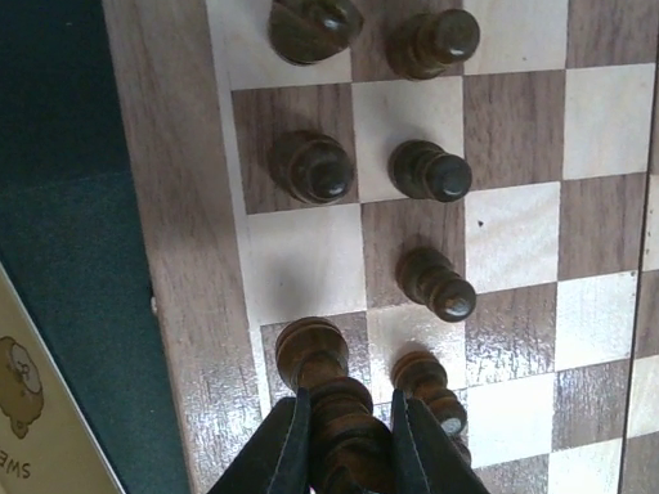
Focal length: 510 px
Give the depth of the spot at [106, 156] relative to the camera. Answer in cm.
14.4 cm, roughly.
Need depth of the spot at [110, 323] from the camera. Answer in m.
Looks like 0.156 m.
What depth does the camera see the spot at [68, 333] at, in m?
About 0.154 m.
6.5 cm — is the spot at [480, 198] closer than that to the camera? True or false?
false
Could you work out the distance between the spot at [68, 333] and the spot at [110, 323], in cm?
It comes to 1.2 cm.
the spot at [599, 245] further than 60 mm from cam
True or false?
true
